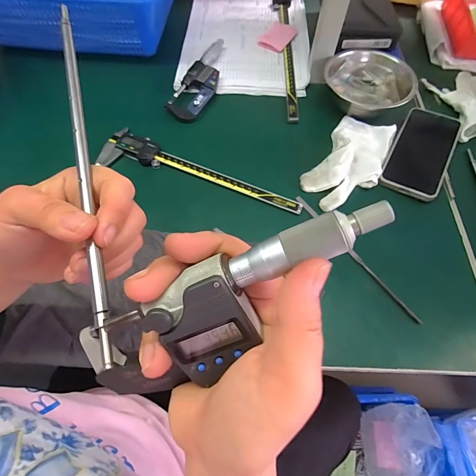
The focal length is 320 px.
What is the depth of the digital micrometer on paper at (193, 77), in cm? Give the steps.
Opposite edges: (223, 41), (174, 116)
Actual span: about 14.5 cm
Apparent span = sqrt((223 - 174)^2 + (116 - 41)^2) = 90 px
Depth = focal length * actual span / apparent span = 320 * 14.5 / 90 = 51.6 cm
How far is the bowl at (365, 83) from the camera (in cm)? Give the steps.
Opposite edges: (325, 83), (418, 83)
Actual span: about 14.0 cm
Apparent span = 418 - 325 = 93 px
Depth = focal length * actual span / apparent span = 320 * 14.0 / 93 = 48.2 cm
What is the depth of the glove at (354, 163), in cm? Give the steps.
Opposite edges: (383, 125), (322, 211)
Actual span: about 14.4 cm
Apparent span = sqrt((383 - 322)^2 + (211 - 125)^2) = 105 px
Depth = focal length * actual span / apparent span = 320 * 14.4 / 105 = 43.9 cm
